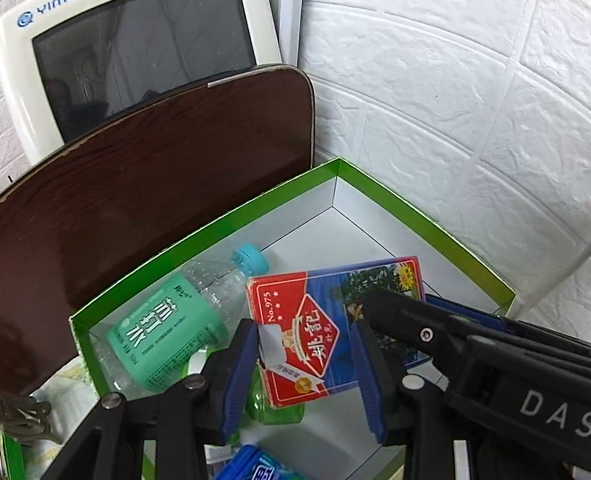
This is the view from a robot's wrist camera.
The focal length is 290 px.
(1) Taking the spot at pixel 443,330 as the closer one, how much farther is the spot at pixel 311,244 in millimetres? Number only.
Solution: 202
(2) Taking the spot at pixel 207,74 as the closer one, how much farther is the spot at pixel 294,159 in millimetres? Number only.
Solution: 59
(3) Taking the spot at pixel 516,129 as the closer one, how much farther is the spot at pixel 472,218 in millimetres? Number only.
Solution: 59
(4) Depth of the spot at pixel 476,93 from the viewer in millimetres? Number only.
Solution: 138
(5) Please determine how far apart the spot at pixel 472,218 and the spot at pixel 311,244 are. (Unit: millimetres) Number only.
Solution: 151
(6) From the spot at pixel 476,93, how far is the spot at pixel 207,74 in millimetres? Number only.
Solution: 187
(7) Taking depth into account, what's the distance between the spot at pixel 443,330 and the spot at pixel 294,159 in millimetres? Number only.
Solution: 197
